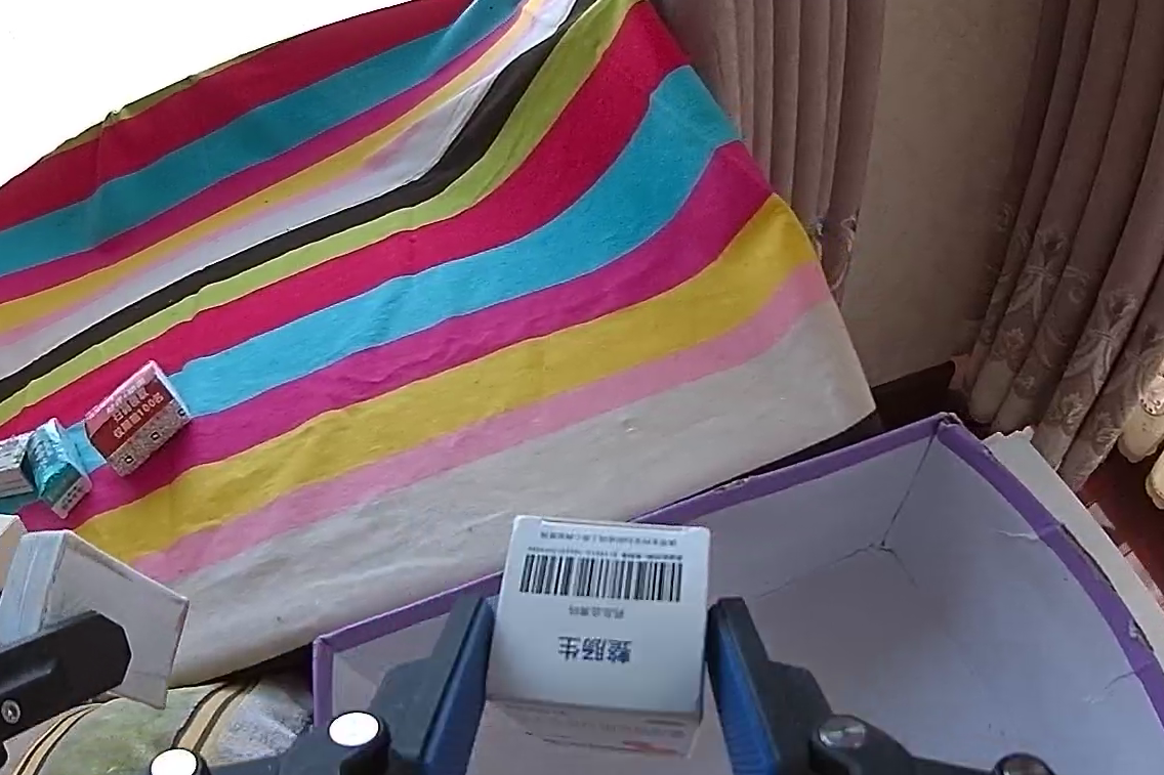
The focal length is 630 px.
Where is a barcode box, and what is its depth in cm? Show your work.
Location: (606, 619)
Edge pixels: (493, 627), (704, 642)
Size in pixels = √((704 − 493)² + (642 − 627)²) = 212 px
Real size ≈ 3.9 cm
Depth = focal length × real size ÷ size in pixels = 630 × 3.9 ÷ 212 = 11.6 cm
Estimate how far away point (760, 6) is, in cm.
40.2
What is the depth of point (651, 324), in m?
0.33
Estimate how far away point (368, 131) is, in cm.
54.7
